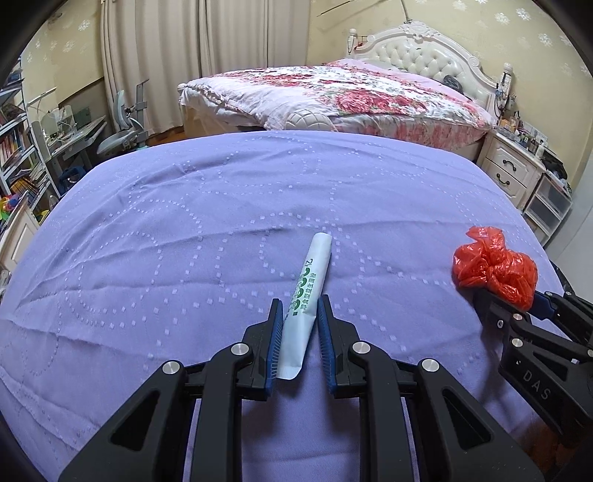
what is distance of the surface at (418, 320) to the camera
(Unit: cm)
12.5 cm from the camera.
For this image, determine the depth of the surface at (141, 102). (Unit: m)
Around 1.327 m.
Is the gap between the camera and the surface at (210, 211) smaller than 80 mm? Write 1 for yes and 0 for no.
0
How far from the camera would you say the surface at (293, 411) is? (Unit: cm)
Estimated at 9.2 cm.
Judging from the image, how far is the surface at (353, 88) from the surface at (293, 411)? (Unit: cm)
Around 85.5 cm, point to point.
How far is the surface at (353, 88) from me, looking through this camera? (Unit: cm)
I'd estimate 62.9 cm.
